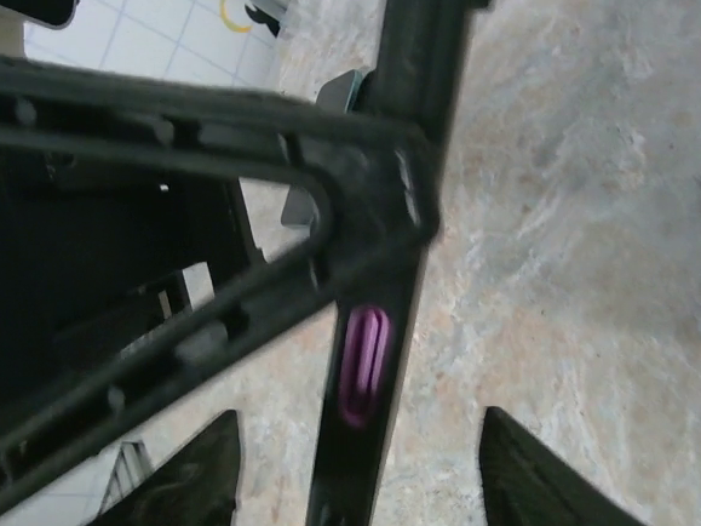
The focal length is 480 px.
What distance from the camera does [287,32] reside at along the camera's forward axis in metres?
0.67

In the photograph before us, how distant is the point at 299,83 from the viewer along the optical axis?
56.2cm

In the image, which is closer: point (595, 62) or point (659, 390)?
point (659, 390)

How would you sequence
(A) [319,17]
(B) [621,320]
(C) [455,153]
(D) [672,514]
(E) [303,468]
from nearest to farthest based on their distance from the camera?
(D) [672,514] < (B) [621,320] < (C) [455,153] < (E) [303,468] < (A) [319,17]

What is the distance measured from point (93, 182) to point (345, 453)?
0.269ft

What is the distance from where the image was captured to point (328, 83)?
1.497ft

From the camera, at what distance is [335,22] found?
525 mm

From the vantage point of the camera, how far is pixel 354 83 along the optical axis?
1.336ft

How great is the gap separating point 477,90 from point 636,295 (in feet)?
0.54

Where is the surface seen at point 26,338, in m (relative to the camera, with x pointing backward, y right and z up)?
(-0.066, -0.046, -0.011)

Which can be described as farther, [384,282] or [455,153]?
[455,153]

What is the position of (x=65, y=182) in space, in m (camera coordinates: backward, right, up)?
(-0.099, -0.060, 0.017)

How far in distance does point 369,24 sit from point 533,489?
0.46 meters

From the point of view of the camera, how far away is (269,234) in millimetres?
489

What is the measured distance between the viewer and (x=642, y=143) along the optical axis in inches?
7.55

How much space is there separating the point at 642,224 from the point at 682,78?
62mm

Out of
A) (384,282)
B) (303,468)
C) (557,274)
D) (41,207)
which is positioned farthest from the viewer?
(303,468)

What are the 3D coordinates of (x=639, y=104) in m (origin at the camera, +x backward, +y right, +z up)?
(-0.198, 0.123, 0.067)

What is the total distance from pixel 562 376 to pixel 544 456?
0.13m

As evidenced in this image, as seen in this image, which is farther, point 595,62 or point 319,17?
point 319,17

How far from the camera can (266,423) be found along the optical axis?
373mm

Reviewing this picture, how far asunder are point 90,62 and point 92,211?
0.66 metres

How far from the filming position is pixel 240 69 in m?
0.75
